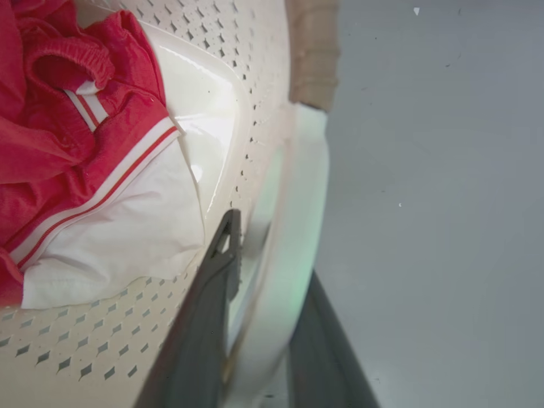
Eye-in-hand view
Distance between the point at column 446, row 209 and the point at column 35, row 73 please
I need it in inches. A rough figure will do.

16 in

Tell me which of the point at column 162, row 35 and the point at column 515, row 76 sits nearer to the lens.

the point at column 162, row 35

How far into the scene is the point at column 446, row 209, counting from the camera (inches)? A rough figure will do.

13 in

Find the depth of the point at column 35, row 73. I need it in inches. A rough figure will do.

7 in

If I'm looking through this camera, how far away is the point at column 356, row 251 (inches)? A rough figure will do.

14 in

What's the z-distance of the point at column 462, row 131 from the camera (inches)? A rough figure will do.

12 in

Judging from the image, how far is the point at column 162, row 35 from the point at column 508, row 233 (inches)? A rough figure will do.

17 in

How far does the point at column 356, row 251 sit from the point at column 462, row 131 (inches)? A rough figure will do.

7 in

